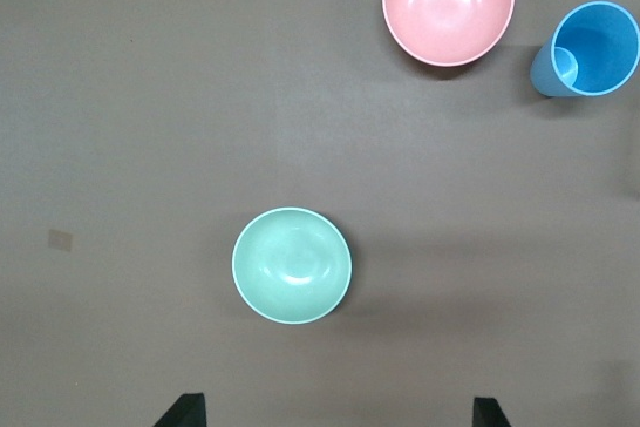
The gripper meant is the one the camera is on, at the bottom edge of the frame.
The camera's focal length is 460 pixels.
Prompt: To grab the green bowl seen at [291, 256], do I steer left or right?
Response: left

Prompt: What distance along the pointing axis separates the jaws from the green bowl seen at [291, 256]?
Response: 39.5 cm

